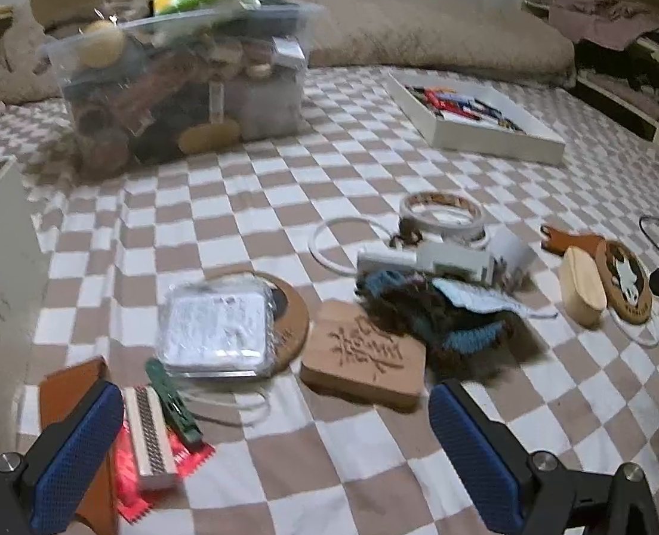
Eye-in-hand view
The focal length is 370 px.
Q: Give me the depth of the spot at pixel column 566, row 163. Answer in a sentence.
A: The spot at pixel column 566, row 163 sits 578 millimetres from the camera.
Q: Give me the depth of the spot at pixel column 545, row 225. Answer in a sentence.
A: The spot at pixel column 545, row 225 sits 373 millimetres from the camera.
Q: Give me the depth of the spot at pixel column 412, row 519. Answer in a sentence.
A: The spot at pixel column 412, row 519 sits 152 millimetres from the camera.
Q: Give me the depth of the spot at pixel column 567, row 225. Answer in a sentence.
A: The spot at pixel column 567, row 225 sits 399 millimetres from the camera.
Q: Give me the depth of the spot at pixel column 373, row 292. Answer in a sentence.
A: The spot at pixel column 373, row 292 sits 237 millimetres from the camera.
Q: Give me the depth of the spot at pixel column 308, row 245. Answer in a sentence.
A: The spot at pixel column 308, row 245 sits 316 millimetres from the camera.
